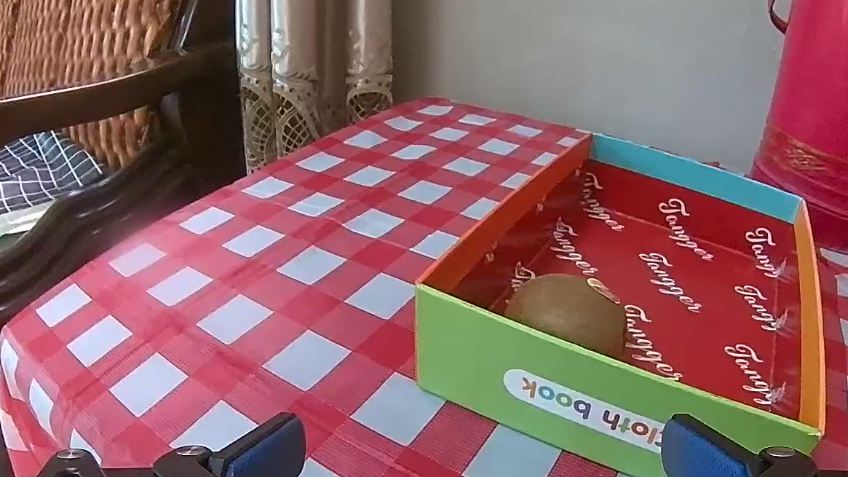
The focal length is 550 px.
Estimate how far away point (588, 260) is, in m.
0.341
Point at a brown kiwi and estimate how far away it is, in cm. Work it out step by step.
Location: (560, 304)
Endpoints: (518, 288), (625, 328)
Apparent size = sqrt((625 - 518)^2 + (328 - 288)^2) = 114 px
True size: about 5.1 cm
Depth = focal length * true size / apparent size = 550 * 5.1 / 114 = 24.6 cm
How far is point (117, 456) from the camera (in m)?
0.188
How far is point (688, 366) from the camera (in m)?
0.264
